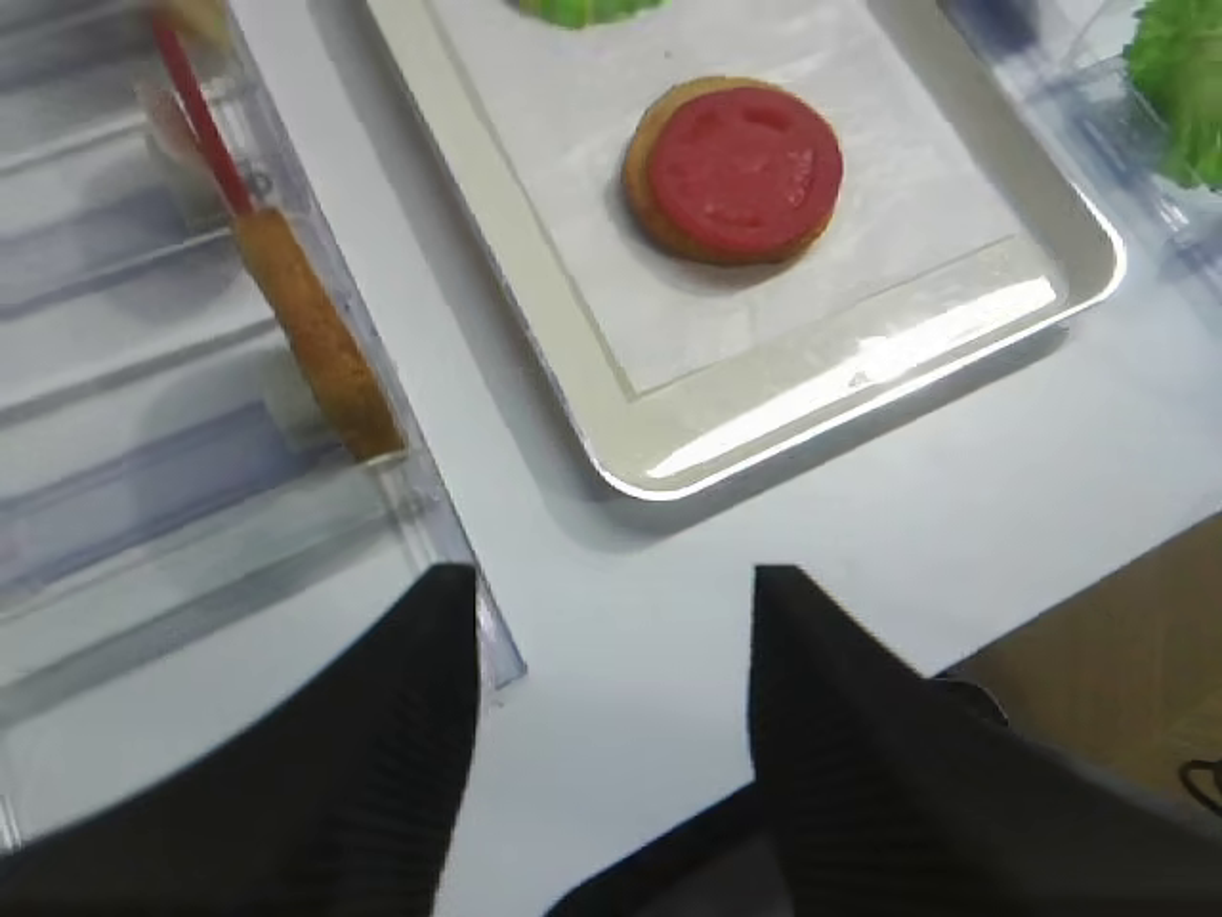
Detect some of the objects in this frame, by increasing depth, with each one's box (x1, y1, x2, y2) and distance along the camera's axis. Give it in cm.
1. red and brown stick: [153, 11, 405, 460]; 29.1 cm
2. clear plastic organizer: [0, 0, 474, 701]; 37.0 cm
3. white tray: [369, 0, 1123, 501]; 44.7 cm
4. clear plastic container: [1062, 0, 1222, 245]; 46.6 cm
5. clear plastic organizer: [943, 0, 1222, 290]; 48.0 cm

